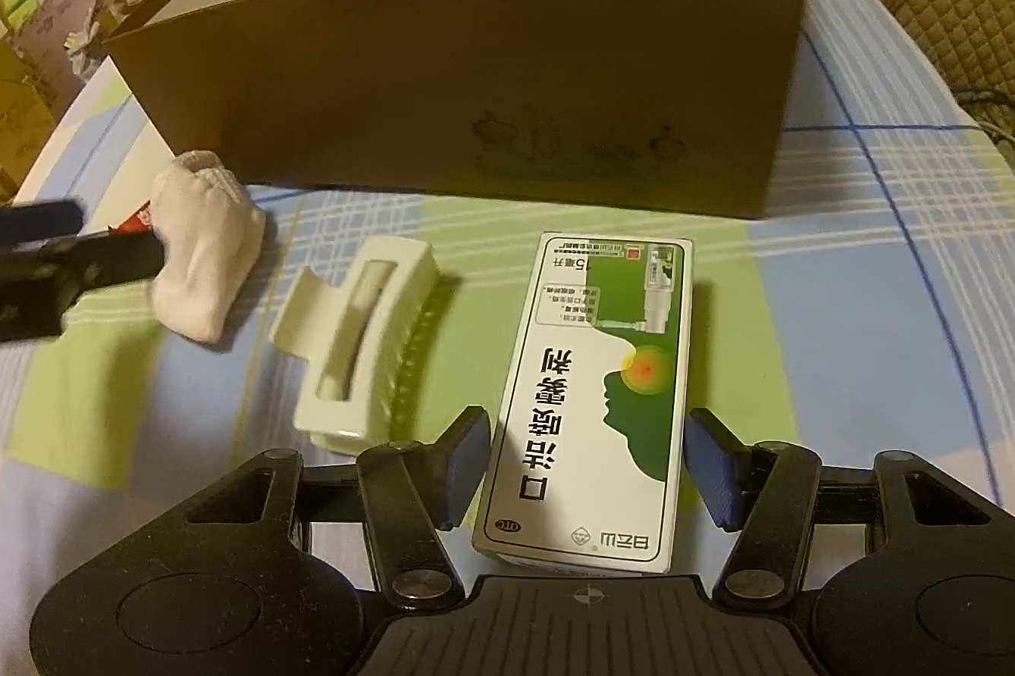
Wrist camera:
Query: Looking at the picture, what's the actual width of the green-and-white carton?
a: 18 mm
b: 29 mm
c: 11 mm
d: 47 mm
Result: d
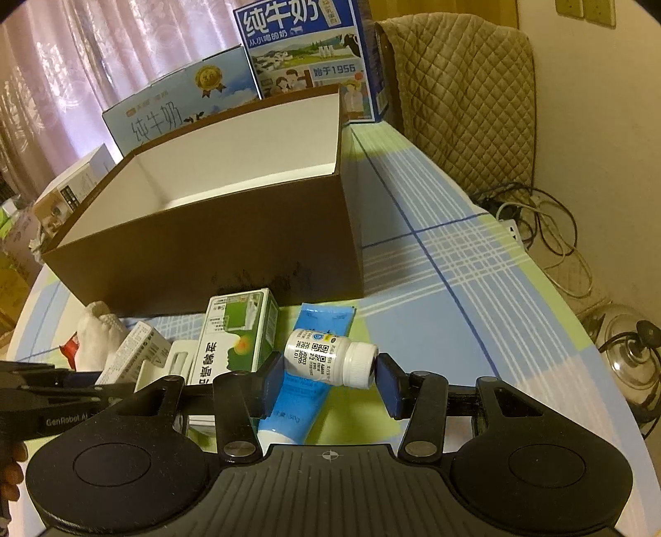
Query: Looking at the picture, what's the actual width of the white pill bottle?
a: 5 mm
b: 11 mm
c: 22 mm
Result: c
